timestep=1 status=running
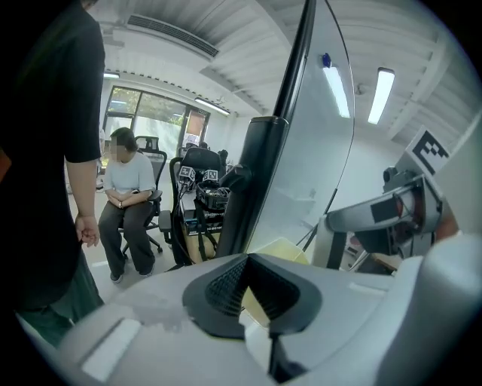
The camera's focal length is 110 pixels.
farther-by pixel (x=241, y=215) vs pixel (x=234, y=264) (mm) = 48
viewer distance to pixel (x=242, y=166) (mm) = 114
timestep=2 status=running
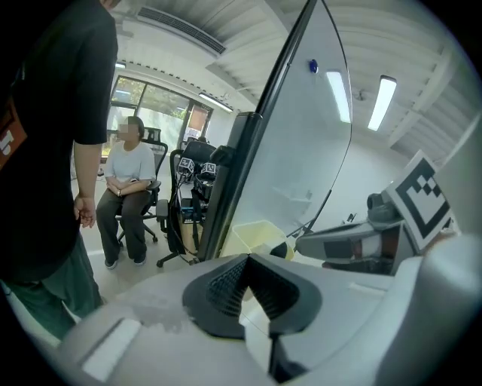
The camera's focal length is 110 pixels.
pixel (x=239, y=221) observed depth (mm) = 216
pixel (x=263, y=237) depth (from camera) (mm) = 287
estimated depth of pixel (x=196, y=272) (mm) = 66
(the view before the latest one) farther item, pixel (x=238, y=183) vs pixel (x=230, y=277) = pixel (x=238, y=183)
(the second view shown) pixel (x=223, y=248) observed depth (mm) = 207
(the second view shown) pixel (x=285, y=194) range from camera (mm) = 309
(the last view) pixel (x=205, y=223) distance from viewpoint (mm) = 191
